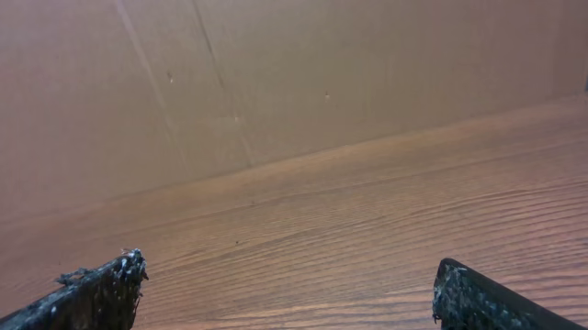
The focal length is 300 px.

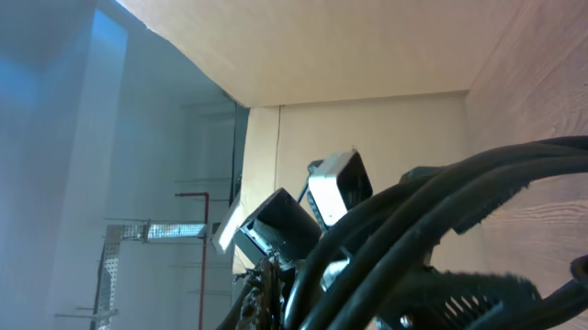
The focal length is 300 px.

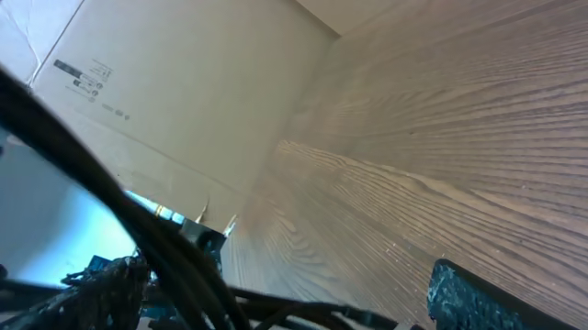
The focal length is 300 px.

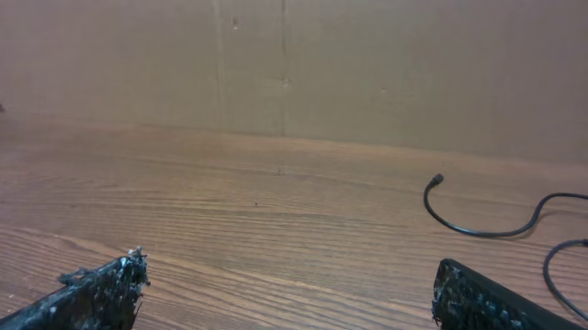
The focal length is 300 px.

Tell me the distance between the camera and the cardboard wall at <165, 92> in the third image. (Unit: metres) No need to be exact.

0.89

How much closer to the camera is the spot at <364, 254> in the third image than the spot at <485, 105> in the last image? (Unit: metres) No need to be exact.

0.17

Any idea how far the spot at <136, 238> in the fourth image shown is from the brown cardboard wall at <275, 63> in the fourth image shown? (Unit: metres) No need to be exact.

0.41

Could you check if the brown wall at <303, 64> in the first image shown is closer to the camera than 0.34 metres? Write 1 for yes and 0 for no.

0

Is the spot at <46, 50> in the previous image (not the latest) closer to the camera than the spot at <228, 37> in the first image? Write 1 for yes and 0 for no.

0

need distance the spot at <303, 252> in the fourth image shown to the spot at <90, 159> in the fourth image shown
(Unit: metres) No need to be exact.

0.47

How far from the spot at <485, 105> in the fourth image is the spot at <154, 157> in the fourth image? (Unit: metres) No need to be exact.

0.62

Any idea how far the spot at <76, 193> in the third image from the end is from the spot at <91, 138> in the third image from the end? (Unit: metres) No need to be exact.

0.52

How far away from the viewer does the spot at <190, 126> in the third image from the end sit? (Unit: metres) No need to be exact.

3.78

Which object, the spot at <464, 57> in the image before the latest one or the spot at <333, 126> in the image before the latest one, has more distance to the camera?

spot at <333, 126> in the image before the latest one

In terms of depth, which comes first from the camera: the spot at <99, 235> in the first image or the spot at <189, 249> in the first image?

spot at <189, 249> in the first image

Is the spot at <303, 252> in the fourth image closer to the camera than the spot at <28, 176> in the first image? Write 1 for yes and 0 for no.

1

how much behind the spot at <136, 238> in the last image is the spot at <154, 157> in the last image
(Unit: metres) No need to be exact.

0.20

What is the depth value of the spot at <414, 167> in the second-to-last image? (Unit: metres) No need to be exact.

0.36

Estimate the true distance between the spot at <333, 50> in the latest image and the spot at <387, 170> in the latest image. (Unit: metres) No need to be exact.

0.24

